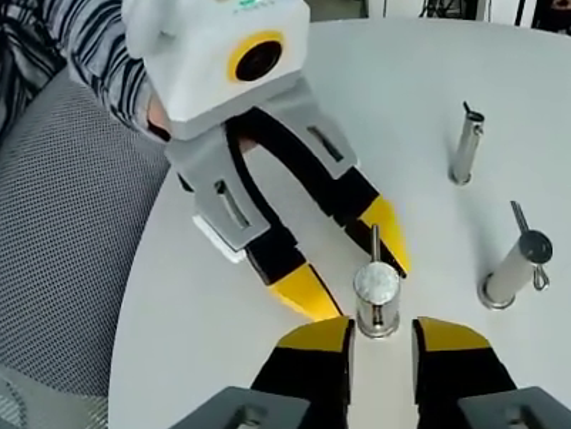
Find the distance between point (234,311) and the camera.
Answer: 19.6 cm
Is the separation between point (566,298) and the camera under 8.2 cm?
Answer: no
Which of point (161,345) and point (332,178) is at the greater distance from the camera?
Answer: point (161,345)
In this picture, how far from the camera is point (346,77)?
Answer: 32.9 cm
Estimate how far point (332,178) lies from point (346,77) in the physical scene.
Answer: 22.9 cm
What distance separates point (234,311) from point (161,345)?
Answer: 6.5 cm
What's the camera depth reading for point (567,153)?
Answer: 18.9 cm
